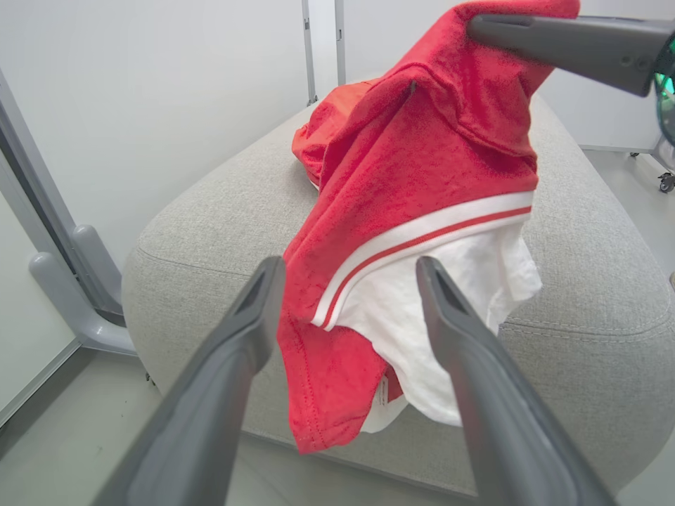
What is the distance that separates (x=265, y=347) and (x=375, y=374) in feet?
0.442

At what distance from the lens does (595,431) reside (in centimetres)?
24.3

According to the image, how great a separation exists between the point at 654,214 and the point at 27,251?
1.613 m

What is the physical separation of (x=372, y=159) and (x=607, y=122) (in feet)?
4.806

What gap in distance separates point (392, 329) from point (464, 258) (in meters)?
0.057

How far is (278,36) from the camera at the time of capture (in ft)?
3.712

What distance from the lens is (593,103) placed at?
1.155 meters

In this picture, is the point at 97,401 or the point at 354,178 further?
the point at 97,401

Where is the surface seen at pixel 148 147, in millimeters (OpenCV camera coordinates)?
(-382, -214, 711)

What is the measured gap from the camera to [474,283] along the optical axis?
0.189 m

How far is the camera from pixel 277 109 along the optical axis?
1.208 meters

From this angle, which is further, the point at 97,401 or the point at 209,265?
the point at 97,401

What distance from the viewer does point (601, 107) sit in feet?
3.780

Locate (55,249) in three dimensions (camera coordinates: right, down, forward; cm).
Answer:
(-45.1, -0.5, 56.9)

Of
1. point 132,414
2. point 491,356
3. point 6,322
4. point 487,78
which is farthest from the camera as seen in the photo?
point 132,414

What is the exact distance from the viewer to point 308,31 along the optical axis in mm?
1333

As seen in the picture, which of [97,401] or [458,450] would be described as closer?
[458,450]

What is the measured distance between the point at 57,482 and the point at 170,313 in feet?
1.286

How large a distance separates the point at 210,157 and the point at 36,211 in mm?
437

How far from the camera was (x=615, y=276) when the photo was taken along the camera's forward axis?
256mm

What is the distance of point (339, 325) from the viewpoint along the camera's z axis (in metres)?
0.212

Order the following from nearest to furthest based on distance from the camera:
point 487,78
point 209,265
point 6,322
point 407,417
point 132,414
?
point 487,78, point 407,417, point 209,265, point 6,322, point 132,414

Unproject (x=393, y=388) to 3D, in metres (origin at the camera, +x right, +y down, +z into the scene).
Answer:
(0.036, 0.087, 0.220)
